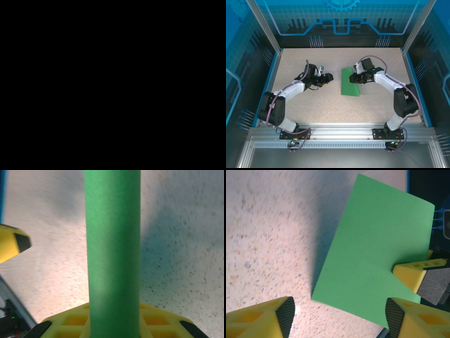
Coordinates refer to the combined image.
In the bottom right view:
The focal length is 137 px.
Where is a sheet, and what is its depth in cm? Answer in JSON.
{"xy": [376, 247], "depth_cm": 19.0}
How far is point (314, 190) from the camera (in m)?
0.23
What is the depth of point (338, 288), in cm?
19.4
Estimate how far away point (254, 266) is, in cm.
16.2
